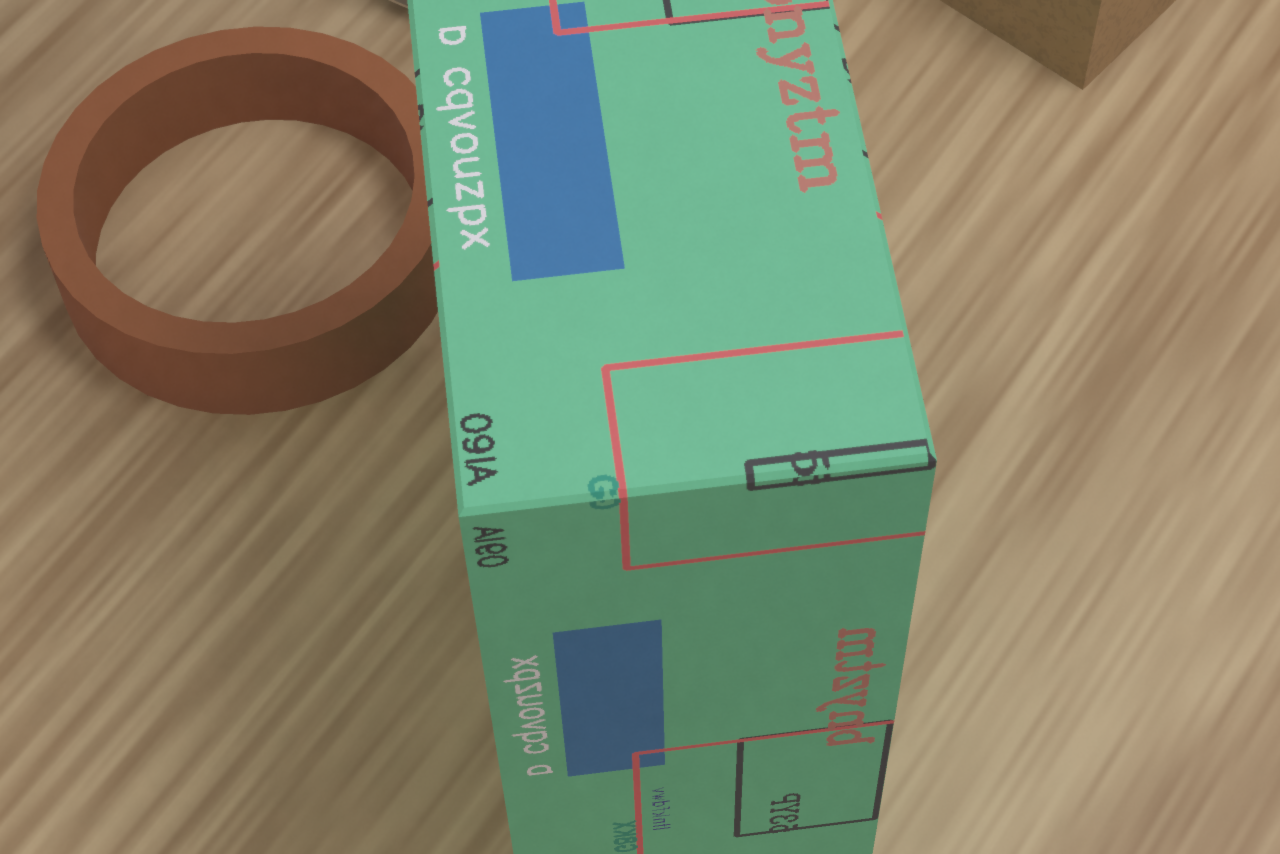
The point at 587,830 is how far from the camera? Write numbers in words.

Three hundred eighty-four millimetres.

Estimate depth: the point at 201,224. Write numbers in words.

Five hundred sixty millimetres.

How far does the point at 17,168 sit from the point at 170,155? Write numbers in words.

Thirty-six millimetres.

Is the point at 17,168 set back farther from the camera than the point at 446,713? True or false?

True.

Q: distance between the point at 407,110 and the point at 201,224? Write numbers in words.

Fifty-seven millimetres.

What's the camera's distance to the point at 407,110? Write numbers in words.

Five hundred forty-six millimetres.

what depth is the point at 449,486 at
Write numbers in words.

Five hundred twenty millimetres.

